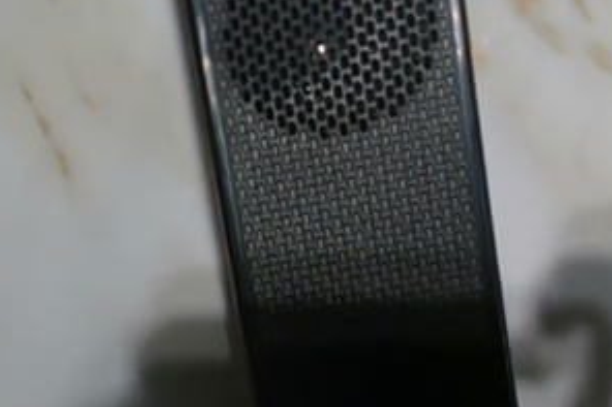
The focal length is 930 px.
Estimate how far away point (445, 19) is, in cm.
19.9
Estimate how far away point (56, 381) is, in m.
0.271
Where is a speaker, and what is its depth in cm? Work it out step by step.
Location: (329, 42)
Opposite edges: (230, 270), (492, 235)
Size in pixels = √((492 − 230)² + (270 − 235)²) = 264 px
Physical size ≈ 5.8 cm
Distance from the camera = focal length × physical size ÷ size in pixels = 930 × 5.8 ÷ 264 = 20.4 cm
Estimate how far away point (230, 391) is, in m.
0.269
